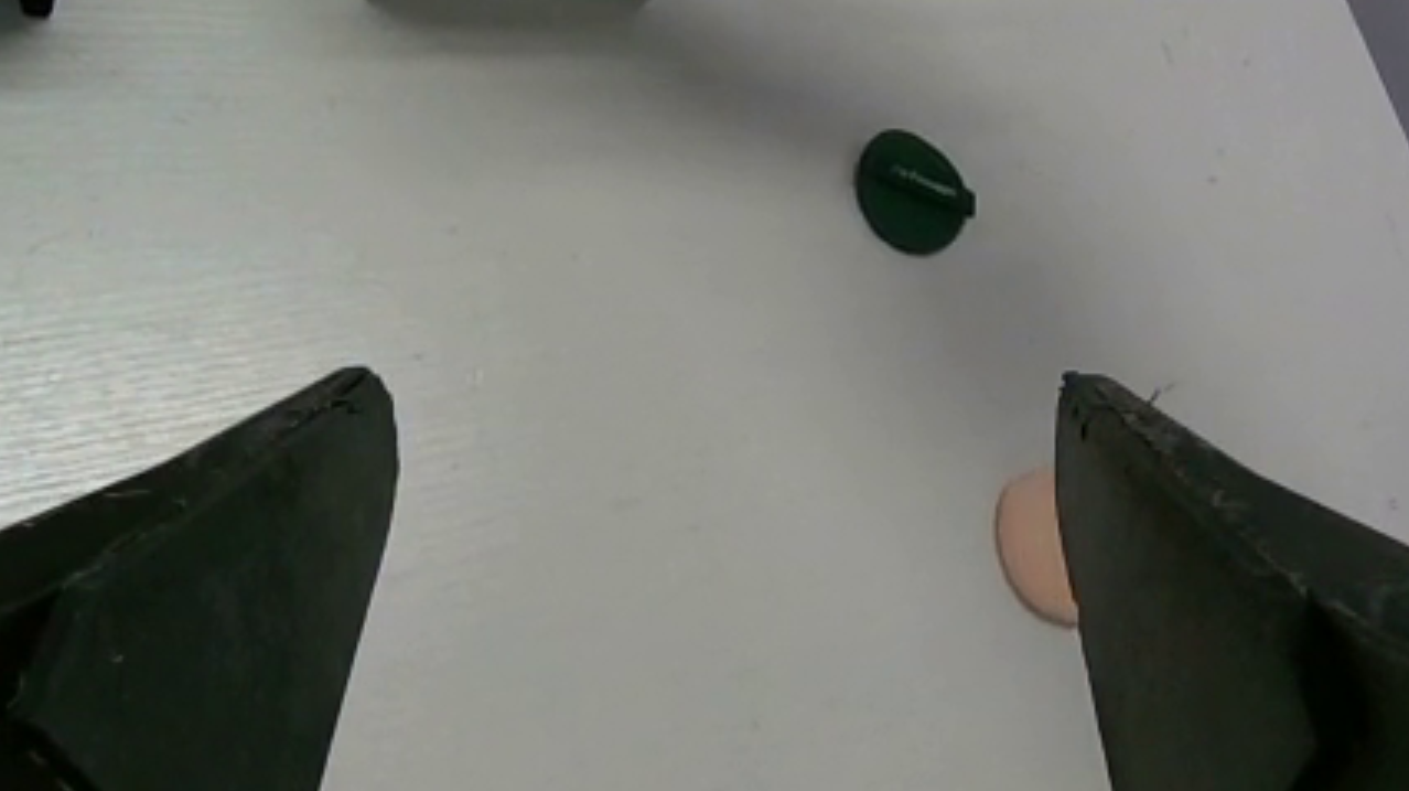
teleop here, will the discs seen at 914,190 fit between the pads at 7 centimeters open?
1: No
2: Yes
2
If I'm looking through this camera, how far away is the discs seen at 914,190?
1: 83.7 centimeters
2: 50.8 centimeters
2
